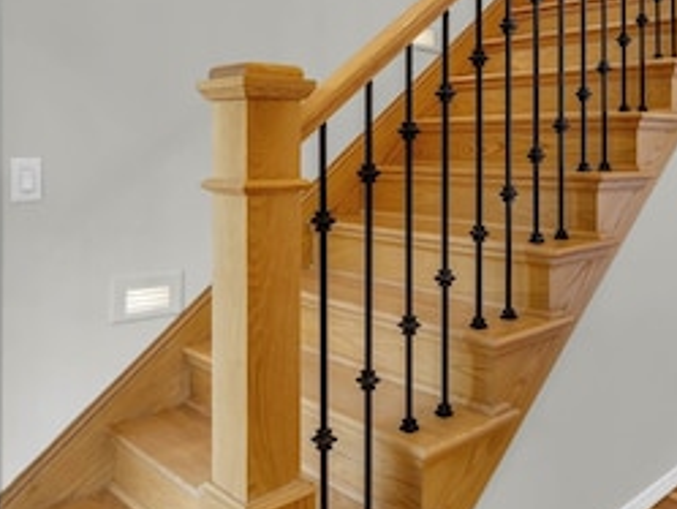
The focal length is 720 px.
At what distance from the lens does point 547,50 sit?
2.88 m

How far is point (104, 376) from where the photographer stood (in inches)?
92.5

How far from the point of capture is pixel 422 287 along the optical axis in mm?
2243

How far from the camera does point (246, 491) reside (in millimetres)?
1446

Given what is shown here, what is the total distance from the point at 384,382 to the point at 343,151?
45.6 inches

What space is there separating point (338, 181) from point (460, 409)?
4.17ft

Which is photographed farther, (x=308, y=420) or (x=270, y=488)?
(x=308, y=420)

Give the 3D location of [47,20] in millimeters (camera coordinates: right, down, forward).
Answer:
(-820, -683, 2098)

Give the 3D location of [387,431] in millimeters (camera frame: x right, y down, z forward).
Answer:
(131, 407, 1809)

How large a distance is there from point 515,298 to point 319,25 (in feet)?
4.31

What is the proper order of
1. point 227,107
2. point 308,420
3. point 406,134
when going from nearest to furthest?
point 227,107 < point 406,134 < point 308,420

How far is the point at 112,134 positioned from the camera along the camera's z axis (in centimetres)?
226

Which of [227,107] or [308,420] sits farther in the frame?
[308,420]

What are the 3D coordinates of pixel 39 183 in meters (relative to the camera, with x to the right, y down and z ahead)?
(-0.83, -0.22, 2.15)

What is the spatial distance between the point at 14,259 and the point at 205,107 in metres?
0.73

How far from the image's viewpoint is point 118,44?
7.32ft

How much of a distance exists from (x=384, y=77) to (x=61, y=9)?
1326 mm

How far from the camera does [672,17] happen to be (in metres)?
2.36

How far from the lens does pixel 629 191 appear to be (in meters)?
2.14

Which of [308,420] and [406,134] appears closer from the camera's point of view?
[406,134]

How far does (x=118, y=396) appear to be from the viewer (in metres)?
2.38

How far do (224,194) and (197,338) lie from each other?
1.23 meters

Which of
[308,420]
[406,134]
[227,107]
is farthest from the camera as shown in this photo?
[308,420]
